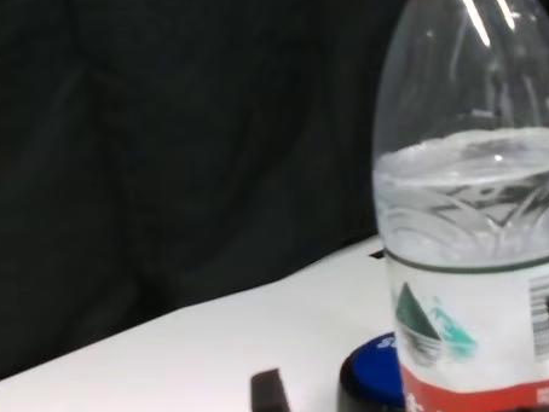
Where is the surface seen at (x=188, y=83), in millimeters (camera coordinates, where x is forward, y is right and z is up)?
(507, -60, 85)

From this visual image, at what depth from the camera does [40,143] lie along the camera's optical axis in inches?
18.58

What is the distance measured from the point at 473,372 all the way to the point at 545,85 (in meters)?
0.082

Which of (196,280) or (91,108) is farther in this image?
(196,280)

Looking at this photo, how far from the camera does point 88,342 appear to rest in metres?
0.530

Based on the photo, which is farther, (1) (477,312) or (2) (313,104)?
(2) (313,104)

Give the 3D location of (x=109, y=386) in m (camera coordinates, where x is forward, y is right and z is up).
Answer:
(0.451, -0.103, -0.113)

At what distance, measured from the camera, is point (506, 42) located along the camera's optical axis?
193 millimetres

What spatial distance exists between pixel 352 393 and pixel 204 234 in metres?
0.239

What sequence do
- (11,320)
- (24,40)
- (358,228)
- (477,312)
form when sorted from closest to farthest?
1. (477,312)
2. (24,40)
3. (11,320)
4. (358,228)

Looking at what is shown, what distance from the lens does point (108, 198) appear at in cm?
51.5

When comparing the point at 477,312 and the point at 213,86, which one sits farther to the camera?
the point at 213,86

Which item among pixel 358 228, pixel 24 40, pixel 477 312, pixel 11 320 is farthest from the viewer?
pixel 358 228

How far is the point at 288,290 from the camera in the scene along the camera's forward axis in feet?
1.807

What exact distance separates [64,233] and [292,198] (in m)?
0.175

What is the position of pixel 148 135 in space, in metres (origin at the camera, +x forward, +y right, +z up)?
(0.511, -0.089, 0.050)

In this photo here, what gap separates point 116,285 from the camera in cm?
53.8

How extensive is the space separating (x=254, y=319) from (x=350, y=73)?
208mm

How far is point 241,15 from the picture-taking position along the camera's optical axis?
0.511 metres

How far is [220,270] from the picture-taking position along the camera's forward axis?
1.819 feet

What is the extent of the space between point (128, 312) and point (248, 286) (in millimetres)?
94

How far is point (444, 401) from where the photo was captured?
0.219 m

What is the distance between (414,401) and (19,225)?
32.4 centimetres
